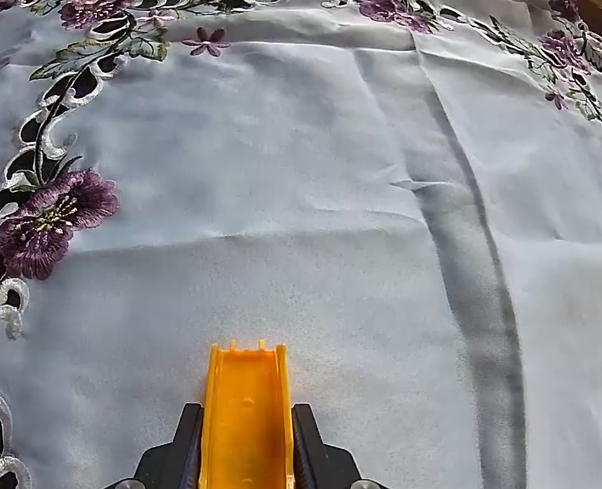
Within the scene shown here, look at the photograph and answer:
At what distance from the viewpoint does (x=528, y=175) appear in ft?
0.662

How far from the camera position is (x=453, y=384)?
0.135 m

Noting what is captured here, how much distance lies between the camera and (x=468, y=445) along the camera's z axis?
123 mm

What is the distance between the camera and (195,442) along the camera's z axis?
0.301 ft

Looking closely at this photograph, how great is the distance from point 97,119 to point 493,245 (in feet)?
0.676

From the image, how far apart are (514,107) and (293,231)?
19.7 centimetres

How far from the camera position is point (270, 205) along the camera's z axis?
16.4 cm

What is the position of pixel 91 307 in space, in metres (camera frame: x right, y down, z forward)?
(-0.079, 0.022, 0.131)

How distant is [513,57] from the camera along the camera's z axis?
0.902 feet

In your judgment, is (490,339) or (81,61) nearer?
(490,339)

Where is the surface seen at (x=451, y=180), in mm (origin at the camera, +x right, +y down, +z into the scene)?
(76, -34, 185)

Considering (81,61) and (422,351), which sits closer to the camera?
(422,351)

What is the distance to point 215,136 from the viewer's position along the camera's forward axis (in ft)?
0.593

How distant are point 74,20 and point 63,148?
0.151m

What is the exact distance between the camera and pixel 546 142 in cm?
22.4

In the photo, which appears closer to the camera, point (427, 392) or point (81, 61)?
point (427, 392)

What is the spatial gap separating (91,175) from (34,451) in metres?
0.123

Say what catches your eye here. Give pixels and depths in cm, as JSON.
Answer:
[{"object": "white embroidered cloth", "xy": [319, 173], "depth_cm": 17.6}]
